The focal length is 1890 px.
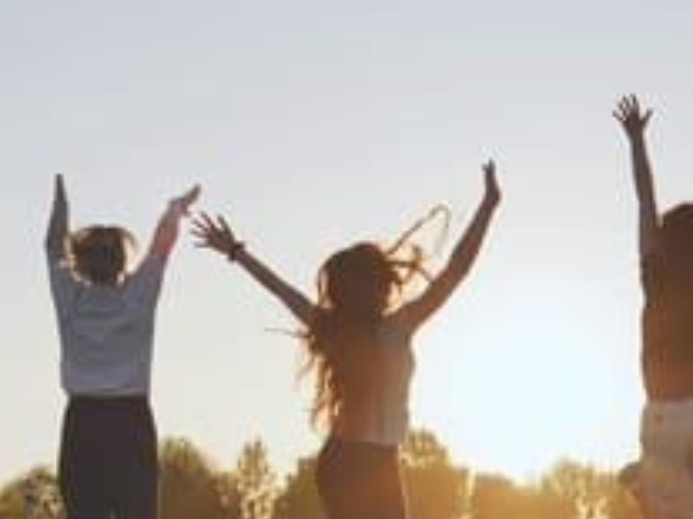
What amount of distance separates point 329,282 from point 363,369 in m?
0.60

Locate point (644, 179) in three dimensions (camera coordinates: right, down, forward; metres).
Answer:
(1.60, -0.43, 10.14)

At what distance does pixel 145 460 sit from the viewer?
10.8m

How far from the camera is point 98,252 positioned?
10880 millimetres

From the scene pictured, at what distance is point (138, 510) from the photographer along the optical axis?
10741 mm

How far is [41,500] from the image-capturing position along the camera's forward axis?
27789mm

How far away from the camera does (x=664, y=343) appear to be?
9825 millimetres

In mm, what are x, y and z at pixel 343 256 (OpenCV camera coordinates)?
(-19, -18, 10528)

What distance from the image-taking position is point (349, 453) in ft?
33.5

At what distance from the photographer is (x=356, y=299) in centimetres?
1046

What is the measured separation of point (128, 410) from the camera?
35.1 ft

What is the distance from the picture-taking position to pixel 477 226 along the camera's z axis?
1059cm

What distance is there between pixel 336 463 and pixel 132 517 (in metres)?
1.33

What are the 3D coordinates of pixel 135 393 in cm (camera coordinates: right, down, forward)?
(-120, 76, 1073)
